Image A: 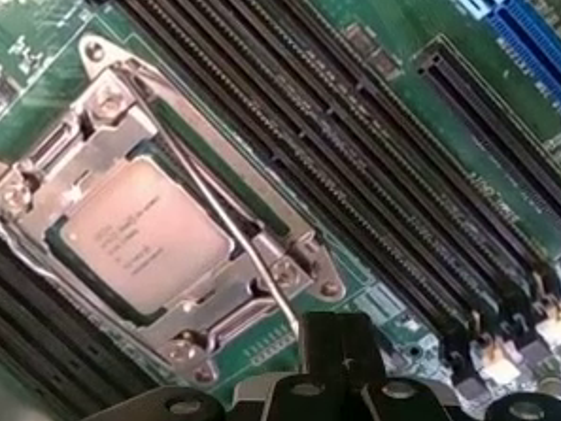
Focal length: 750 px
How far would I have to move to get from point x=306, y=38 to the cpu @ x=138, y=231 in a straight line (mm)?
Around 77 mm.
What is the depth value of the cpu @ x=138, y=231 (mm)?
Around 218 mm.
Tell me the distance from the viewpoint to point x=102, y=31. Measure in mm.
Around 199 mm.
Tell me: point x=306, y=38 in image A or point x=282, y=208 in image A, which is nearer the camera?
Point x=306, y=38 in image A.
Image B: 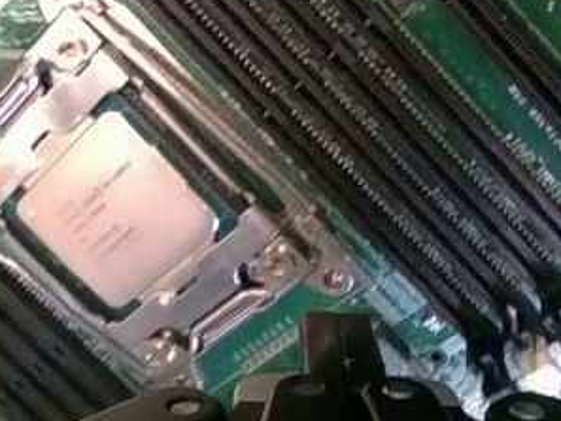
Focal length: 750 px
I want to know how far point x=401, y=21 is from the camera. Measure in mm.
Around 153 mm.
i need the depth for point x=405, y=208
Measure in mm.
Around 167 mm.
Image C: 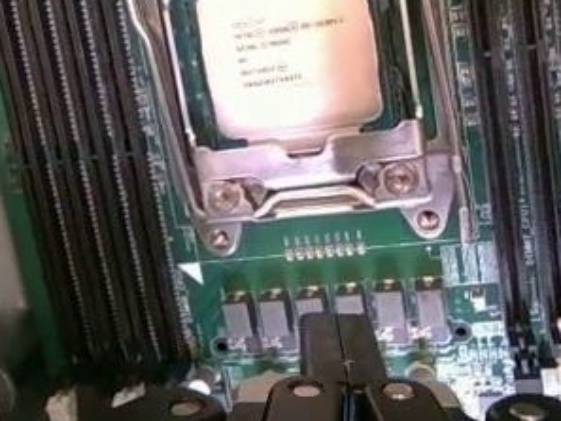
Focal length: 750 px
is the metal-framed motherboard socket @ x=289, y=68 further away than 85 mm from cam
Yep.
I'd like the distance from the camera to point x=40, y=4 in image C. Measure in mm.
Around 194 mm.
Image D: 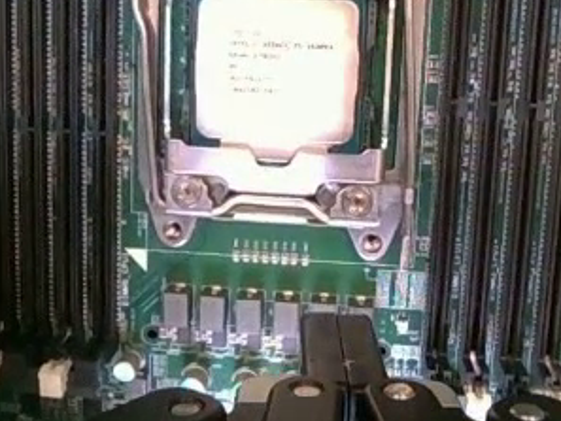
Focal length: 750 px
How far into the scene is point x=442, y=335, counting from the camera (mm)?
Around 212 mm.
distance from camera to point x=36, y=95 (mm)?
Around 205 mm.
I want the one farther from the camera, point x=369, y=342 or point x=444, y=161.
Point x=444, y=161.
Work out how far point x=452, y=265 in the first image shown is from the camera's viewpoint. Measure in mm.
Around 209 mm.
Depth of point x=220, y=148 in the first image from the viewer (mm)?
Around 206 mm.
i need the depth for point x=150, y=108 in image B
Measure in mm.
Around 170 mm.
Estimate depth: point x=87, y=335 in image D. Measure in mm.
Around 224 mm.
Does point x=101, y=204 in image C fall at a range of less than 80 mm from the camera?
Nope.
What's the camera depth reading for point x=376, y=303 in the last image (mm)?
Around 216 mm.
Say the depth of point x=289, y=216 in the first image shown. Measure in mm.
Around 213 mm.
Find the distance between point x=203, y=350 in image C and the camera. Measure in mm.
Around 220 mm.
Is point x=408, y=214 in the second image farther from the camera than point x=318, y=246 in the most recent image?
Nope.
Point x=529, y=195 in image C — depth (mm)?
Around 184 mm.
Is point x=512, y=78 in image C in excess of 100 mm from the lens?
Yep.
